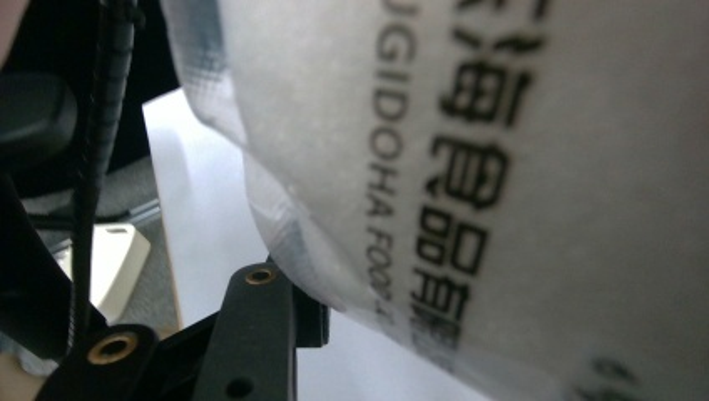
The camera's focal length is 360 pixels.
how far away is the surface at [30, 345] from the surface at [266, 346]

33.1cm

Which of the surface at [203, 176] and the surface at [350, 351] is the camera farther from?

the surface at [203, 176]

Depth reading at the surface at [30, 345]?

28.2cm

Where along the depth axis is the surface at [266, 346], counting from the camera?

6.6cm

